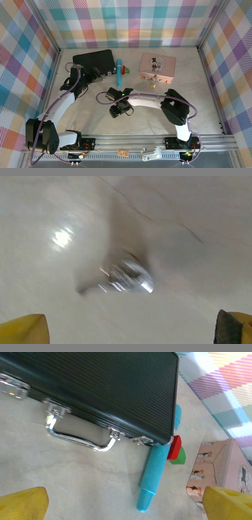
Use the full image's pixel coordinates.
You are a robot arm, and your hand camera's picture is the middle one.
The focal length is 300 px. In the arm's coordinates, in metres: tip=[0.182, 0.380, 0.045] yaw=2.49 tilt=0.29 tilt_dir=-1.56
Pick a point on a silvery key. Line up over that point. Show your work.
Silvery key: at (126, 276)
Going straight down, the gripper lands at: (146, 283)
Error right in the picture ≈ -0.008 m
Error up in the picture ≈ 0.003 m
Picture right, in the arm's axes = (cos(yaw), sin(yaw)) = (cos(2.49), sin(2.49)) = (-0.795, 0.606)
Picture up, in the arm's axes = (-sin(yaw), cos(yaw)) = (-0.606, -0.795)
Move = error right × picture right + error up × picture up = -0.008 × (-0.795, 0.606) + 0.003 × (-0.606, -0.795) = (0.005, -0.007) m
Target = tip + move = (0.182, 0.380) + (0.005, -0.007) = (0.187, 0.373) m
Length of the move = √(0.005² + (-0.007)²) = 0.009 m
Lined up to begin with (within 0.02 m)? 0.009 < 0.02, so yes
